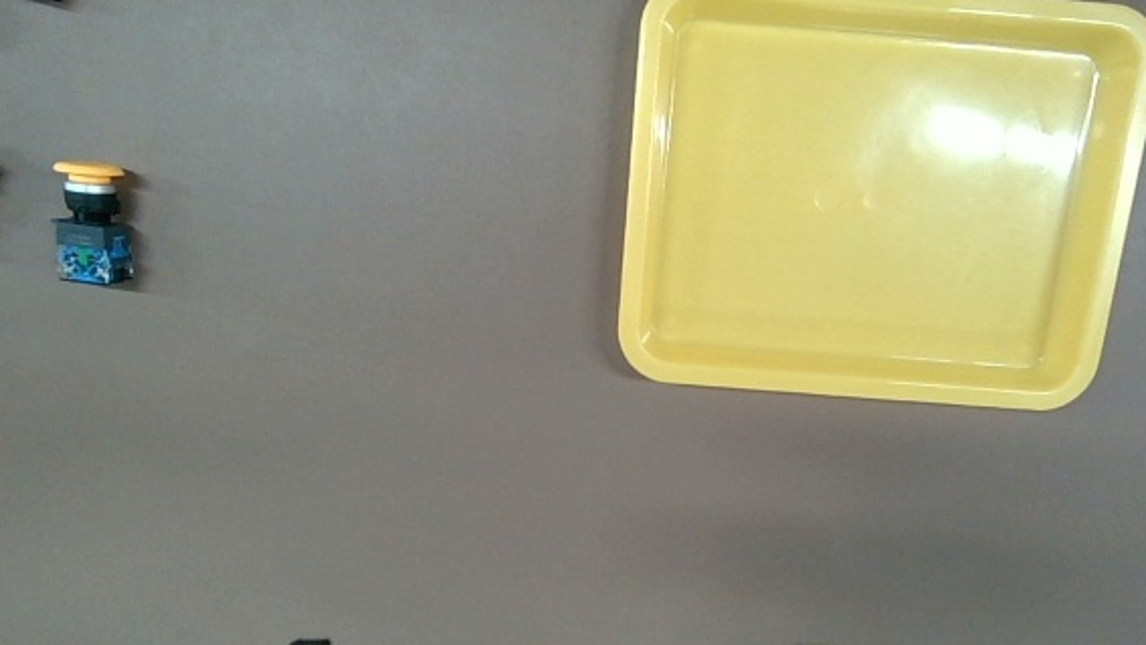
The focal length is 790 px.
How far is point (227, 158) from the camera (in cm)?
53.7
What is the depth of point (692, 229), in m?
0.544
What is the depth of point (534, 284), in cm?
55.4
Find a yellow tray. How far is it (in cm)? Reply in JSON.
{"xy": [882, 191], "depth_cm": 53.8}
